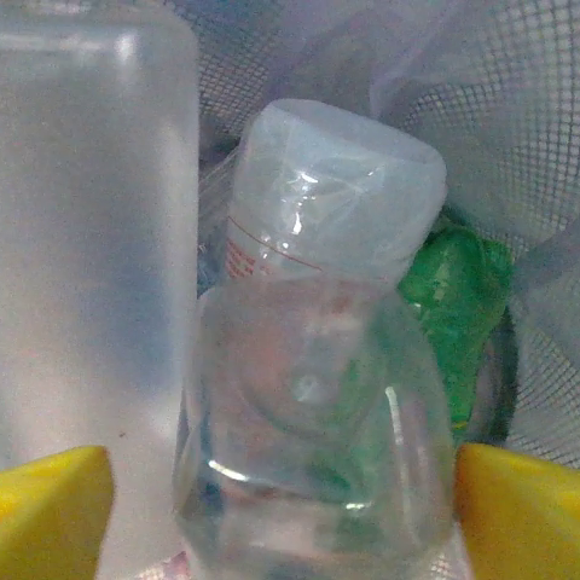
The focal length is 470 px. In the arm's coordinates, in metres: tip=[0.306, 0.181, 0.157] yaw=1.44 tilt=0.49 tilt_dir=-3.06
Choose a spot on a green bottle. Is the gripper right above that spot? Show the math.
Green bottle: pixel (460, 302)
Going straight down, the gripper lands at: (281, 470)
Gap right in the image ~ 0.060 m
Gap up in the image ~ 0.033 m
Image right, in the arm's axes = (cos(yaw), sin(yaw)) = (cos(1.44), sin(1.44)) = (0.130, 0.991)
Image up, in the arm's axes = (-sin(yaw), cos(yaw)) = (-0.991, 0.130)
Move = gap right * image right + gap up * image up = 0.060 * (0.130, 0.991) + 0.033 * (-0.991, 0.130) = (-0.025, 0.064) m
Goal = tip + move = (0.306, 0.181) + (-0.025, 0.064) = (0.281, 0.245) m
Distance to move = sqrt((-0.025)**2 + 0.064**2) = 0.069 m
Lined up (within 0.02 m)? 0.069 >= 0.02, so no
